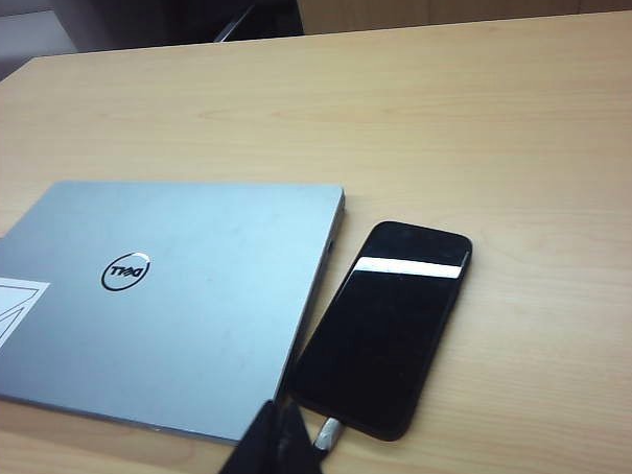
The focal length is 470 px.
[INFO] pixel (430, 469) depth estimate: 0.261 metres.
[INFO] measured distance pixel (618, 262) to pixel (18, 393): 0.426 metres.
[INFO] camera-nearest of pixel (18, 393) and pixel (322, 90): Pixel (18, 393).
